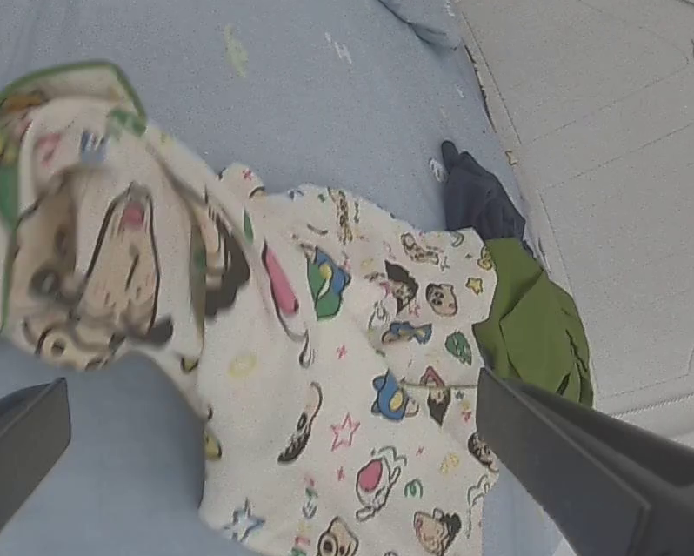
Input: Tell me the distance from the viewpoint to the point at <433, 353>. Report lengths in millimeters. Number only.
Output: 430
Input: Does the point at <229, 440> or the point at <629, 260> sit farther from the camera?
Output: point at <629, 260>
Input: Less than 600 millimeters between the lens and the point at <401, 366>?
Output: Yes.
Input: What's the range from the camera to the point at <341, 256>? Report lengths in millimeters. Number only.
Output: 304
Input: Which sits in front relative to the camera, the point at <5, 302> or the point at <471, 466>?
Output: point at <5, 302>
